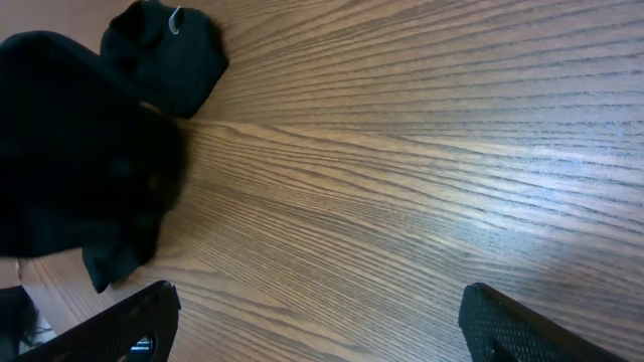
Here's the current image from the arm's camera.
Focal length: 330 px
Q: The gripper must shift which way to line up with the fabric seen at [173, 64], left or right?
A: left
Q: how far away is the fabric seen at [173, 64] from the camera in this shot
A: 42.8 centimetres
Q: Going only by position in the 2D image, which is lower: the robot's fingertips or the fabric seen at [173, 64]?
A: the robot's fingertips
